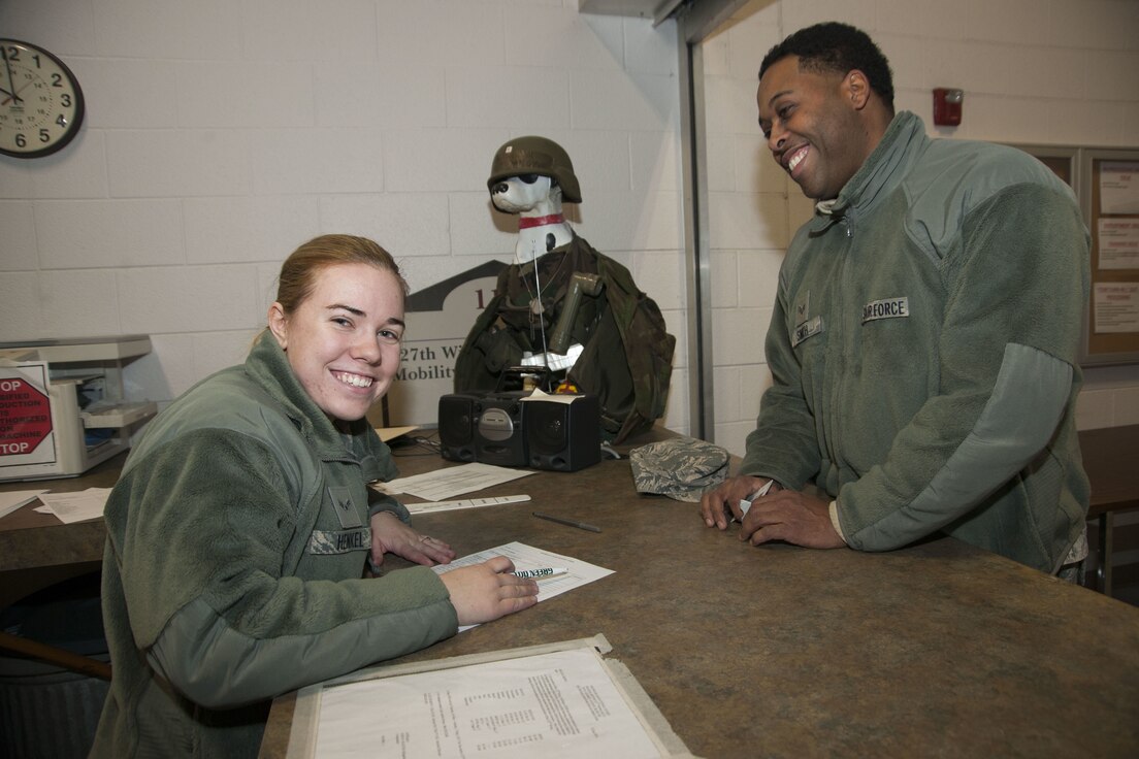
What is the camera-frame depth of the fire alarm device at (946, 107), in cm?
337.9
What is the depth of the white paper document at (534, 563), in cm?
125.9
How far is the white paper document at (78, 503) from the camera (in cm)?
188.2
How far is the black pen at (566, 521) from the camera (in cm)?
149.0
